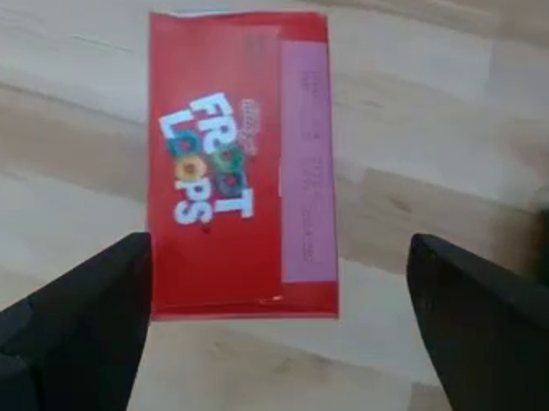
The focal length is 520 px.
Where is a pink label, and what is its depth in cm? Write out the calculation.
Location: (306, 158)
Endpoints: (305, 42), (310, 281)
Span in the image = √((310 - 305)² + (281 - 42)²) = 239 px
Real span ≈ 5.4 cm
Depth = focal length × real span / span in the image = 520 × 5.4 / 239 = 11.7 cm
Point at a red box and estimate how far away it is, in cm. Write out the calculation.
Location: (241, 155)
Endpoints: (239, 15), (243, 316)
Span in the image = √((243 - 239)² + (316 - 15)²) = 301 px
Real span ≈ 6.7 cm
Depth = focal length × real span / span in the image = 520 × 6.7 / 301 = 11.6 cm
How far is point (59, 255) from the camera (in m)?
0.204
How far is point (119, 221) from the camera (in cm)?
20.6
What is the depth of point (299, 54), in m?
0.119
